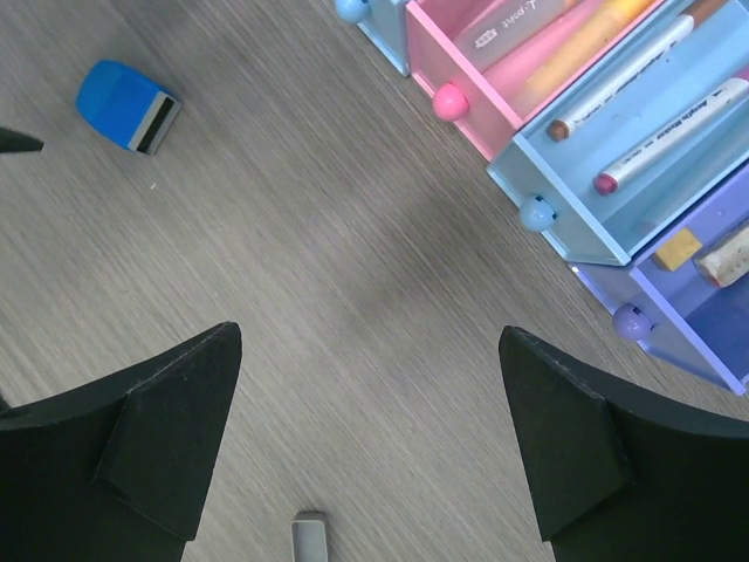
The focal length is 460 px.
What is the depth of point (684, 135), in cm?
25.1
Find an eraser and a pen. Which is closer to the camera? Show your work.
Eraser: at (310, 542), depth ≈ 29.5 cm
Pen: at (515, 26), depth ≈ 25.1 cm
Compare the depths: 25.1 < 29.5
Answer: pen
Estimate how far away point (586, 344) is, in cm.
27.5
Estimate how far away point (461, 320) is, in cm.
28.1
